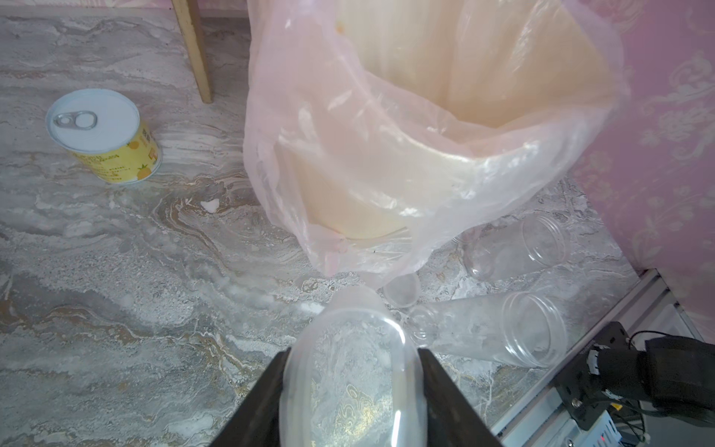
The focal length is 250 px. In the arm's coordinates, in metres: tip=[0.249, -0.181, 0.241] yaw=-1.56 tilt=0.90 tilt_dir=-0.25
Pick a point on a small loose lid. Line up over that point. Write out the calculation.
Small loose lid: pixel (402, 291)
Going straight down, the gripper lands at: (295, 339)
Error right in the image ≈ 0.147 m
Error up in the image ≈ 0.057 m
Image right, in the arm's axes = (cos(yaw), sin(yaw)) = (cos(-1.56), sin(-1.56)) = (0.011, -1.000)
Image up, in the arm's axes = (-sin(yaw), cos(yaw)) = (1.000, 0.011)
Move = error right · image right + error up · image up = 0.147 · (0.011, -1.000) + 0.057 · (1.000, 0.011) = (0.059, -0.146) m
Target = tip + move = (0.249, -0.181) + (0.059, -0.146) = (0.308, -0.327) m
Distance to move = √(0.059² + (-0.146)²) = 0.157 m
Lined up to begin with (within 0.02 m)? 0.157 ≥ 0.02, so no
